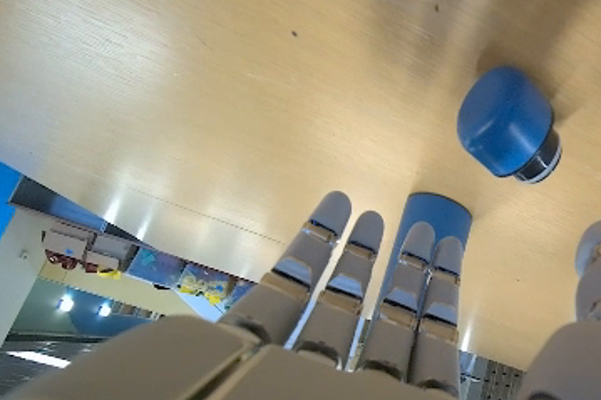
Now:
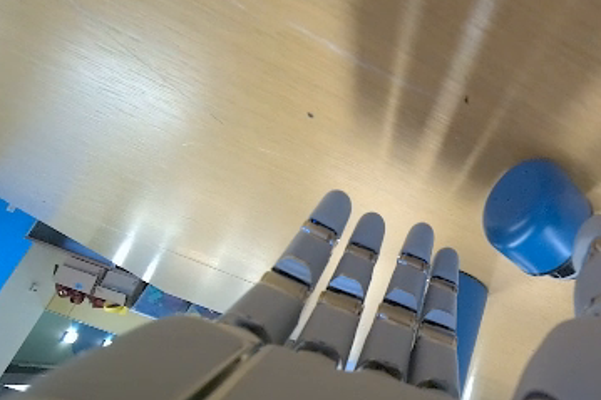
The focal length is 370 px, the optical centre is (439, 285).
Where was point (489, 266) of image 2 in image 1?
[472, 190]
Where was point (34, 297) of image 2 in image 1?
[25, 264]
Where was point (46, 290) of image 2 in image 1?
[36, 257]
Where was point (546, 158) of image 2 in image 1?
[511, 65]
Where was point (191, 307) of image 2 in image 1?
[187, 266]
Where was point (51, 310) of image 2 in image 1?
[43, 277]
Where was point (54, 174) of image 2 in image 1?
[40, 120]
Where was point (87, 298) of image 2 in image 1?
[80, 264]
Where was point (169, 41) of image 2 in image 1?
out of view
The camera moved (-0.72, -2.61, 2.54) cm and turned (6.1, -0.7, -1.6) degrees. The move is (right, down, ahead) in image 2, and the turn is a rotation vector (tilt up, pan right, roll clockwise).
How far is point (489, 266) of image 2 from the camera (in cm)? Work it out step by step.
Match in image 1: (472, 190)
Lens distortion: small, but non-square pixels can throw off triangulation
Depth by eye ≈ 29.3 cm
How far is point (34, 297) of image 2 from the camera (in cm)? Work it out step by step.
Match in image 1: (25, 264)
Lens distortion: small
With the camera's turn undone = (25, 264) rotated by (-6.1, 0.7, 1.6) degrees = (36, 292)
Shift in y = 292 - 297 = -5 px, too small to triangulate
Depth by eye ≈ 474.3 cm
